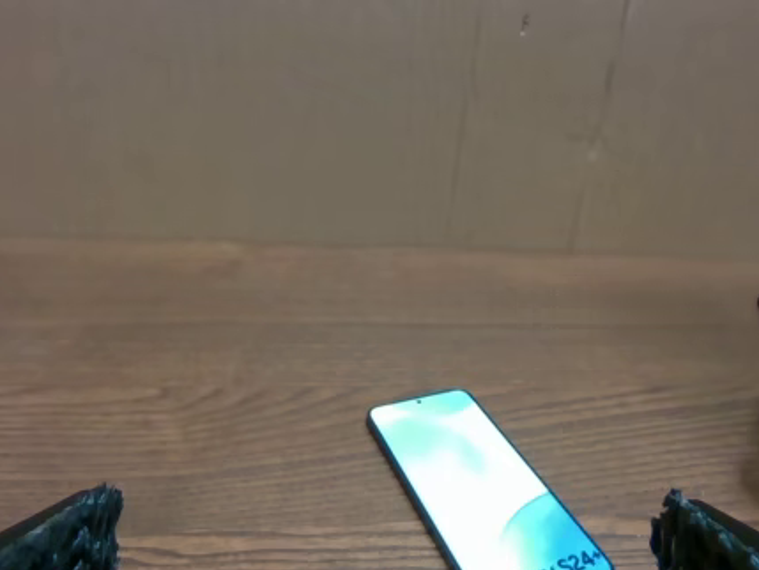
1. For alignment with the phone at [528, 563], how should the TCP move across and up or down in its own frame?
2.6 in right / 6.2 in down
2. Please estimate how far the phone lies ahead of the gripper tips along its pointing axis.
5.0 in
